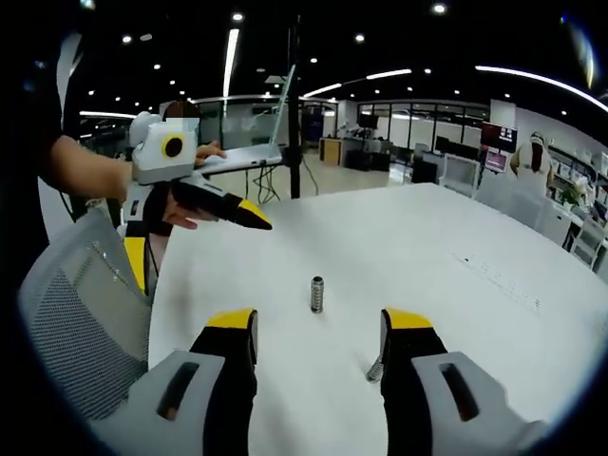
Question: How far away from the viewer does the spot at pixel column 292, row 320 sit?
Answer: 0.240 metres

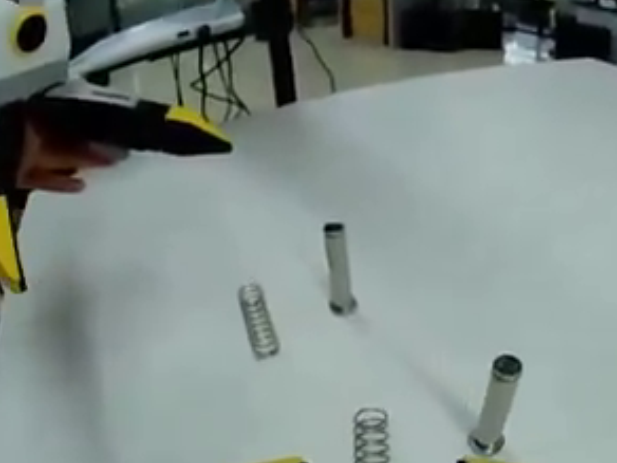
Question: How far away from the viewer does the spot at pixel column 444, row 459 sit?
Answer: 0.172 metres

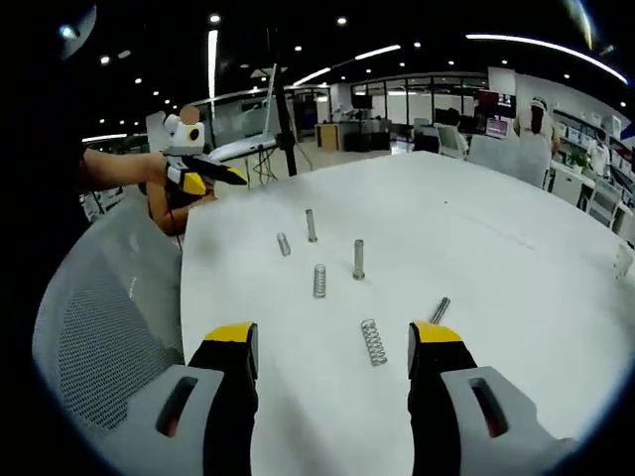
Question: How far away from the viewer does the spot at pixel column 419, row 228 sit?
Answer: 0.409 metres

